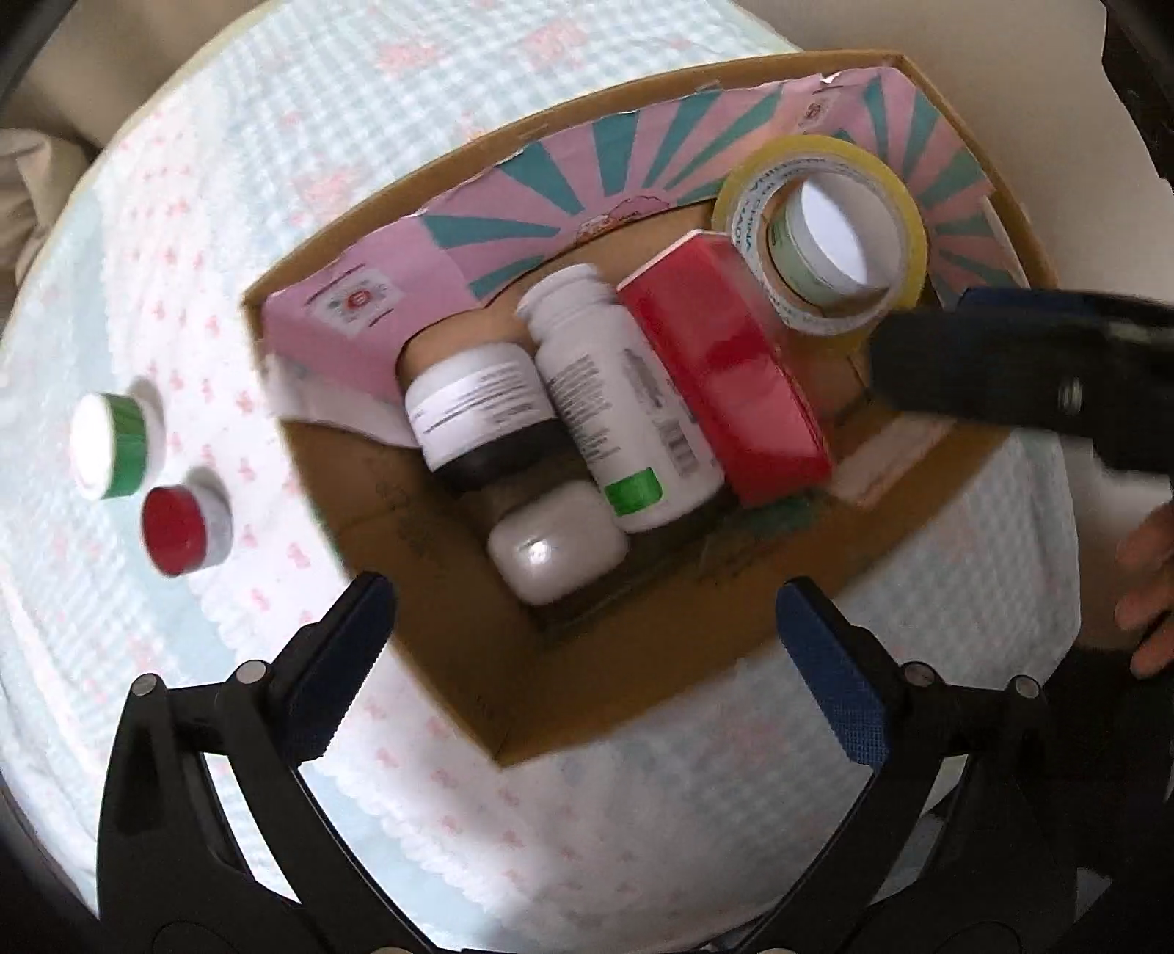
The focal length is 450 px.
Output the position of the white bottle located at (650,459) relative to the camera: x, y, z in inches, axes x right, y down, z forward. [1.0, 0.1, 6.7]
